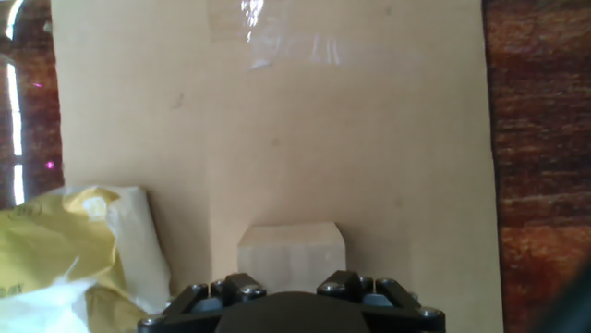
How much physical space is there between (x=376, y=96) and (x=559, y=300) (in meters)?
0.192

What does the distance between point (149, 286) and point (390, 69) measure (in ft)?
0.683

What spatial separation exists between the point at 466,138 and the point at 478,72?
0.148ft

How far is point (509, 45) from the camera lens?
0.947ft

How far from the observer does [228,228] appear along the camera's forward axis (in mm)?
287

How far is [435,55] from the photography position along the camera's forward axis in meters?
0.285

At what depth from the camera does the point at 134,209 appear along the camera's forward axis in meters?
0.260

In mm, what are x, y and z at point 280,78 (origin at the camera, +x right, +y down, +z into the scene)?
(-12, -58, 284)

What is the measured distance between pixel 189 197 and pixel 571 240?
267mm

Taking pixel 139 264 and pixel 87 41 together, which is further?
pixel 87 41

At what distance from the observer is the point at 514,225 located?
0.955ft

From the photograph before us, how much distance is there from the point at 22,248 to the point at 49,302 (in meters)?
0.034

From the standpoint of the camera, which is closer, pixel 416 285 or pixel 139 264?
pixel 139 264

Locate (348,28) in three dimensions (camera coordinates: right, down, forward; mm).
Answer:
(34, -91, 284)

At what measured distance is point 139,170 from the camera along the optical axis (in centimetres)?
28.7

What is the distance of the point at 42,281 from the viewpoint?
22.6 cm

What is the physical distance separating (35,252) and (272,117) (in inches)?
6.36

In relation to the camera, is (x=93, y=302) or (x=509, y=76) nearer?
(x=93, y=302)

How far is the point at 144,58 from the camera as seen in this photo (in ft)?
0.934

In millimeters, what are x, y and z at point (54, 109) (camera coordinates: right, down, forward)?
(-168, -37, 290)

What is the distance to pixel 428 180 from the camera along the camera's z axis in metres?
0.287
